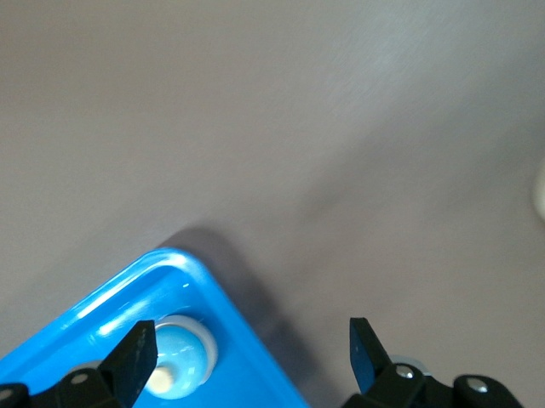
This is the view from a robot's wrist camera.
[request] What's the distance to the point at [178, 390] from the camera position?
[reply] From the viewpoint of this photo, the point at [178, 390] is 25.4 cm away.
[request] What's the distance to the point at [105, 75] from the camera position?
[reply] From the viewpoint of this photo, the point at [105, 75] is 26.4 cm away.
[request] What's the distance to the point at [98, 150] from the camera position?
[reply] From the viewpoint of this photo, the point at [98, 150] is 27.5 cm away.
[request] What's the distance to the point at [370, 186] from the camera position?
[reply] From the viewpoint of this photo, the point at [370, 186] is 25.0 cm away.
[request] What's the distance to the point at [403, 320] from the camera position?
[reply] From the viewpoint of this photo, the point at [403, 320] is 26.2 cm away.
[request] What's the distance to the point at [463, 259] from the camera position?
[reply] From the viewpoint of this photo, the point at [463, 259] is 24.9 cm away.
